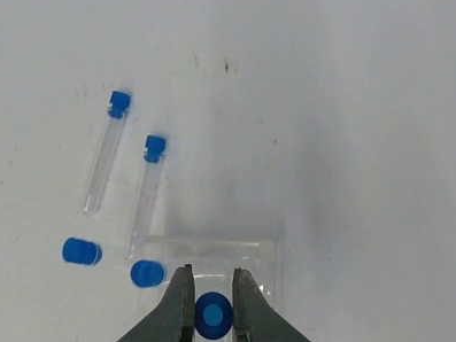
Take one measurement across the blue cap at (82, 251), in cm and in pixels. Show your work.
Physical span ≈ 1.9 cm
Edges: (63, 248), (101, 255)
Apparent span = √((101 − 63)² + (255 − 248)²) = 39 px
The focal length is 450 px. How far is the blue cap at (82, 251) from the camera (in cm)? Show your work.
Distance from the camera = focal length × physical span / apparent span = 450 × 1.9 / 39 = 21.9 cm
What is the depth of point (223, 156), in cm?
28.7
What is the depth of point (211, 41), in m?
0.29
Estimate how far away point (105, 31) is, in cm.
32.0
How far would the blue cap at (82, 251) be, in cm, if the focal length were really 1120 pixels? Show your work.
Distance from the camera = focal length × physical span / apparent span = 1120 × 1.9 / 39 = 54.6 cm
